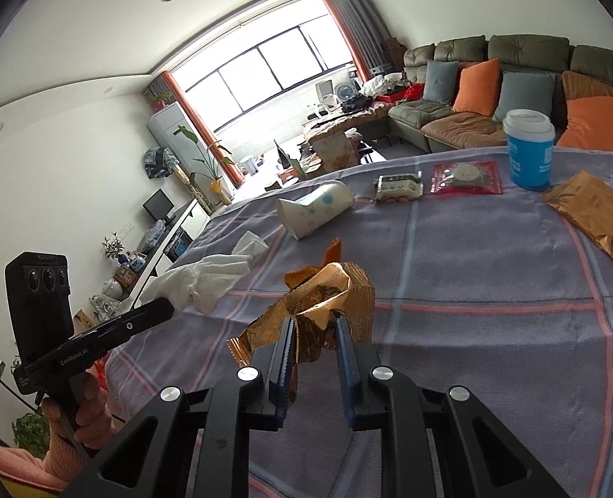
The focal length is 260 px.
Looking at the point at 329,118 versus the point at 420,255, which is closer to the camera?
the point at 420,255

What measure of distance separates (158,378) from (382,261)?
10.67 inches

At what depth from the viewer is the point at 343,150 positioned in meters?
1.07

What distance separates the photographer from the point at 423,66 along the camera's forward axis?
171.9cm

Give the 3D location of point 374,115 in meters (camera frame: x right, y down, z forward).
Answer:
(0.577, -1.172, 1.960)

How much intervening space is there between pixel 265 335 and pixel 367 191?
0.722 ft

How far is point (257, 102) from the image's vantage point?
408.6 cm

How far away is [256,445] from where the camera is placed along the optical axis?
137mm

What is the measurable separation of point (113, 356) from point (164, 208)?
8.549ft

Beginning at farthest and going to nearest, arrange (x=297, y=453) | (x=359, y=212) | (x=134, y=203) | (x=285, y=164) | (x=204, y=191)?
1. (x=204, y=191)
2. (x=134, y=203)
3. (x=285, y=164)
4. (x=359, y=212)
5. (x=297, y=453)

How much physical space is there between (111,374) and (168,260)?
194.4cm

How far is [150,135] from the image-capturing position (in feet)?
8.92

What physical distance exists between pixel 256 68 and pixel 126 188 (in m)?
3.20

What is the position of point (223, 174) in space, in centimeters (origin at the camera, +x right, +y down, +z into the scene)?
(-113.6, -102.0, 328.2)

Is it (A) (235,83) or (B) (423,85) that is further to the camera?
(A) (235,83)

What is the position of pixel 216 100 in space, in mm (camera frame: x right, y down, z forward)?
(-1687, -2786, 3985)

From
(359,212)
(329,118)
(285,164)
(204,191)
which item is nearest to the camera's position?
(359,212)

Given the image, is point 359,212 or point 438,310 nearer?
point 438,310

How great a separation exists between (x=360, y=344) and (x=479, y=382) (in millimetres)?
84

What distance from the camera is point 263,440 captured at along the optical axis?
139mm

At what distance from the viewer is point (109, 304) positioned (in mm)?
1417

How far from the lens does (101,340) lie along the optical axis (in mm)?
130

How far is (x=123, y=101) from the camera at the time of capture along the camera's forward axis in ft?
7.55
